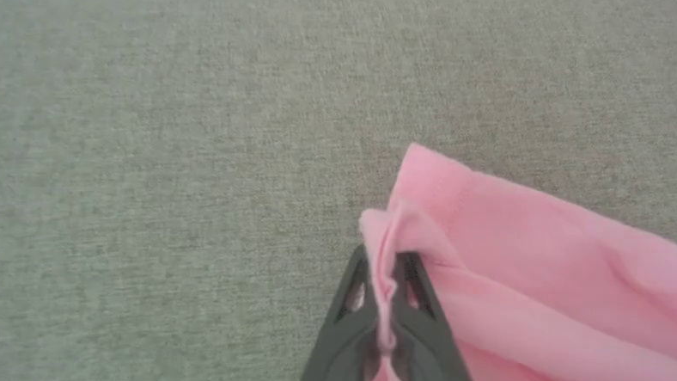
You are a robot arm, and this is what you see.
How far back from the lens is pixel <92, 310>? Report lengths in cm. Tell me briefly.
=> Around 11.7 cm.
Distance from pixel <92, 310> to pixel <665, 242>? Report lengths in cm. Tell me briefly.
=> Straight line: 16.9 cm.
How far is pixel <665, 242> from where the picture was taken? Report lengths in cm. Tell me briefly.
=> Somewhere near 11.9 cm.
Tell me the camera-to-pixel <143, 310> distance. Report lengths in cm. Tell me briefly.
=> I'd estimate 11.7 cm.
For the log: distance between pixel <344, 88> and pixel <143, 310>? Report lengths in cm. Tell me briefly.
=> 8.9 cm or so.
